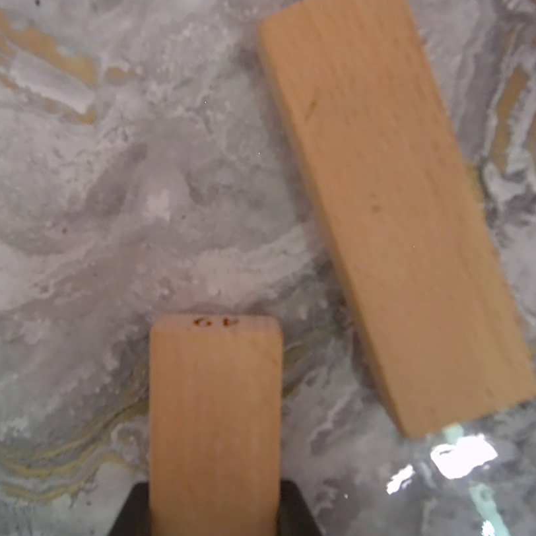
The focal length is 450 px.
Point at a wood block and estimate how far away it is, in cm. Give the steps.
Location: (215, 355)
Edge pixels: (150, 485), (278, 488)
Size in the image = √((278 − 150)² + (488 − 485)²) = 128 px
Actual size ≈ 2.4 cm
Distance = focal length × actual size ÷ size in the image = 450 × 2.4 ÷ 128 = 8.4 cm
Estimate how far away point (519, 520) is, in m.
0.093
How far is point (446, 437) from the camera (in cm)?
9.3
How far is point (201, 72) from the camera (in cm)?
9.3
